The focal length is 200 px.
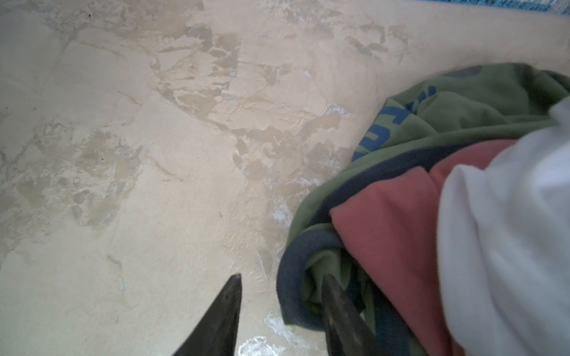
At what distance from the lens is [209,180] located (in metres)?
0.178

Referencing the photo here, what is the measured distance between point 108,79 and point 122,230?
163 millimetres

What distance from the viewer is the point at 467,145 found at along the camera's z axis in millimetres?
128

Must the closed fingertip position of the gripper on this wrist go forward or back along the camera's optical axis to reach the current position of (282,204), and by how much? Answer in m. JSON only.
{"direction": "forward", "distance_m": 0.071}

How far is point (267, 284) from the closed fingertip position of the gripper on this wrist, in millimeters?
62

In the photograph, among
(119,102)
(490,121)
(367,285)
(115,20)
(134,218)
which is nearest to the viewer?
(367,285)

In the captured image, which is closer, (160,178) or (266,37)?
(160,178)

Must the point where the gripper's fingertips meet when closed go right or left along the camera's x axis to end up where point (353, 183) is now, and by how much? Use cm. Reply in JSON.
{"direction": "right", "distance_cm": 5.0}

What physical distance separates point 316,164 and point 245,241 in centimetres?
8.3

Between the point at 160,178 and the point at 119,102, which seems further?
the point at 119,102

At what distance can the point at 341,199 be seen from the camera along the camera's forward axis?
135 millimetres

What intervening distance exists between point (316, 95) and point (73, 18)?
332mm

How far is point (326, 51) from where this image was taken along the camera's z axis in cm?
20.5

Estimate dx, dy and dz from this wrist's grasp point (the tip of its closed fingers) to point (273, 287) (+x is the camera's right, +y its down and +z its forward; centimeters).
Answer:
(-0.5, 2.8, 5.5)

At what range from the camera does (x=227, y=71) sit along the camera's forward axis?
0.688 feet

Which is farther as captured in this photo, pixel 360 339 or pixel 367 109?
pixel 367 109

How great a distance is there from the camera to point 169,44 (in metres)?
0.229

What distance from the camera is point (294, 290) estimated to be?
0.106m

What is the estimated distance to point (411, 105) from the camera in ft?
0.540

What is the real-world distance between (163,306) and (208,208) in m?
0.076

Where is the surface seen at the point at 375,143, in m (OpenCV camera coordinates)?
(0.071, -0.023, 0.152)

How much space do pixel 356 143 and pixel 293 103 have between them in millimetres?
68

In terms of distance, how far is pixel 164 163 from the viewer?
0.187 metres

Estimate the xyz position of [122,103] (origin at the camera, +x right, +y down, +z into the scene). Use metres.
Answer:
(-0.168, -0.071, 0.212)

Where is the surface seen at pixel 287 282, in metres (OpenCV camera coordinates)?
(0.003, 0.053, 0.106)

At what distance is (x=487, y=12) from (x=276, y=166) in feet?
0.844

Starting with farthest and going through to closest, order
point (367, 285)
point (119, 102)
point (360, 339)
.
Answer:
1. point (119, 102)
2. point (367, 285)
3. point (360, 339)
